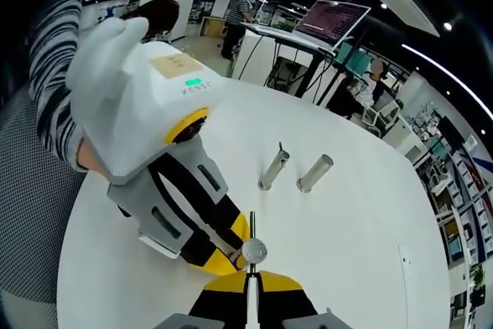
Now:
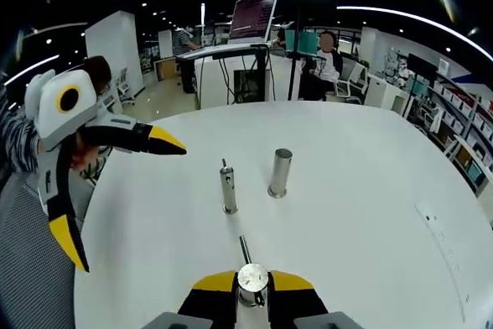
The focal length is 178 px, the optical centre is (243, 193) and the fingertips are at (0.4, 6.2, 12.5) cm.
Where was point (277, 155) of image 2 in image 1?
[322, 159]
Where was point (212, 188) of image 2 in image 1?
[250, 158]
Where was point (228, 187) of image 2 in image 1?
[277, 168]
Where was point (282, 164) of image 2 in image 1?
[322, 167]
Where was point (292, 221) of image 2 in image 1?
[309, 217]
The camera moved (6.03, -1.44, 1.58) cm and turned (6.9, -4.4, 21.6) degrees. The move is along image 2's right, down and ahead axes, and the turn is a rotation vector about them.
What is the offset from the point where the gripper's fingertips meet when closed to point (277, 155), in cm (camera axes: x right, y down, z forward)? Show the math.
In image 1: (322, 159)
Lens distortion: too large to triangulate
Depth by eye ≈ 18.9 cm
Right of the camera = (x − centre x) × depth / focal length = (277 − 243) × 18.9 / 178 = 3.6 cm
Down from the camera = (y − centre y) × depth / focal length = (155 − 193) × 18.9 / 178 = -4.0 cm
Offset = (right, down, depth) − fingertips = (3.6, -4.0, 18.9) − (0.4, 6.2, 12.5) = (3.2, -10.2, 6.4) cm
Is that point where the fingertips would close? no
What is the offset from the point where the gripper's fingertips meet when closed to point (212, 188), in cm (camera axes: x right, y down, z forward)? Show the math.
In image 1: (250, 158)
Lens distortion: small
Corrected for the turn = (250, 158) rotated by (-6.9, 4.4, -21.6) degrees = (254, 177)
Shift in x = 254 − 212 = 42 px
Pixels from centre = 254 − 243 = 11 px
Depth = (focal length × move right − pixels from centre × move ahead) / shift = (178 × 6.03 − 11 × 1.58) / 42 = (1073.34 − 17.38) / 42 = 1055.96 / 42 = 25.1 cm
Right of the camera = (x − centre x) × depth / focal length = (212 − 243) × 25.1 / 178 = -4.4 cm
Down from the camera = (y − centre y) × depth / focal length = (188 − 193) × 25.1 / 178 = -0.7 cm
Offset = (right, down, depth) − fingertips = (-4.4, -0.7, 25.1) − (0.4, 6.2, 12.5) = (-4.8, -6.9, 12.6) cm
Is that point where the fingertips would close? no
